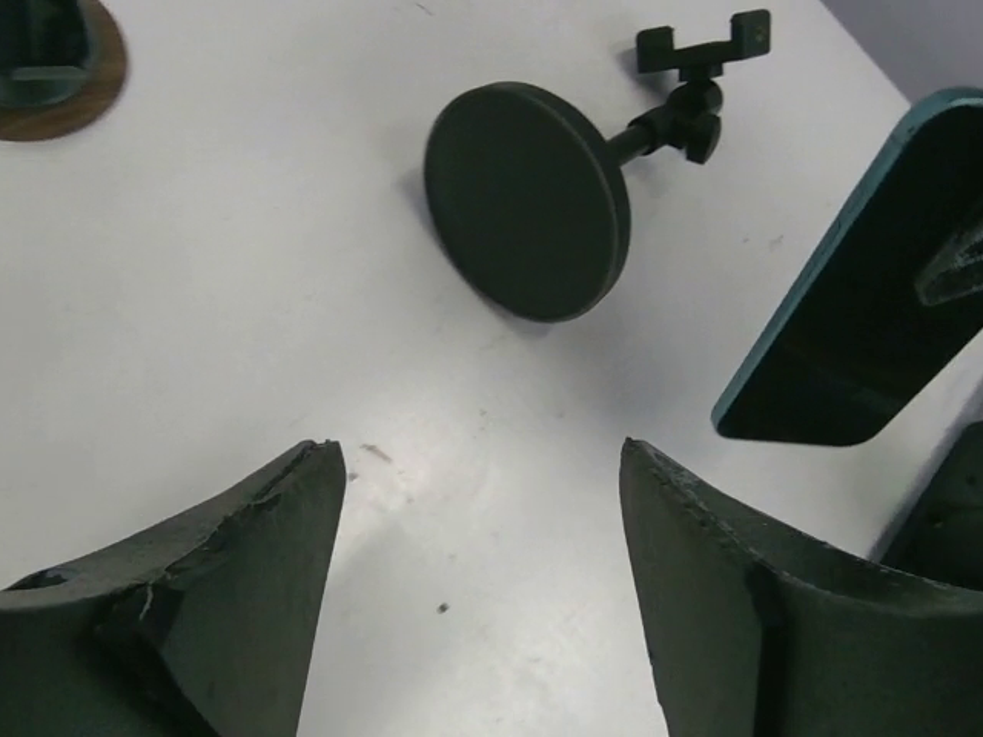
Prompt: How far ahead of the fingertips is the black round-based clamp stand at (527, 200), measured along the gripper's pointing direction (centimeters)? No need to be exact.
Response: 17

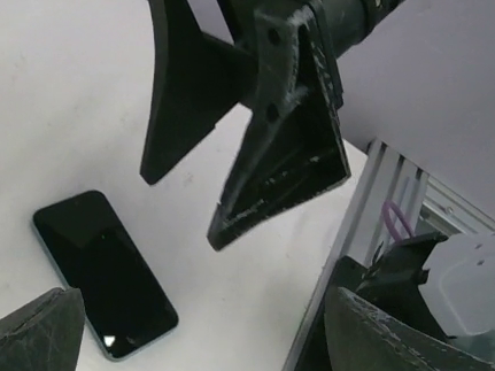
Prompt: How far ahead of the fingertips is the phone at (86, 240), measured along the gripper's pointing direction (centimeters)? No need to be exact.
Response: 19

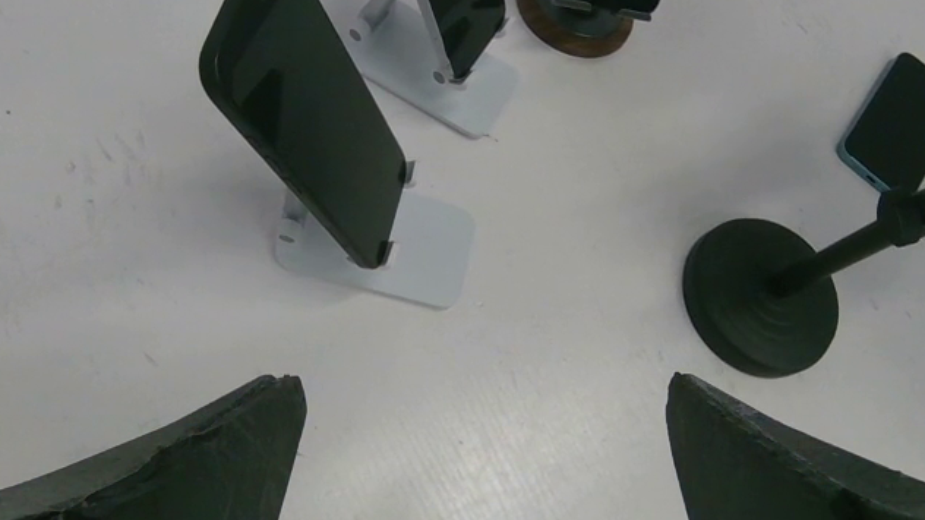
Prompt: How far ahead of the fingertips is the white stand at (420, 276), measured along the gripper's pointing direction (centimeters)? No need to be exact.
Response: 17

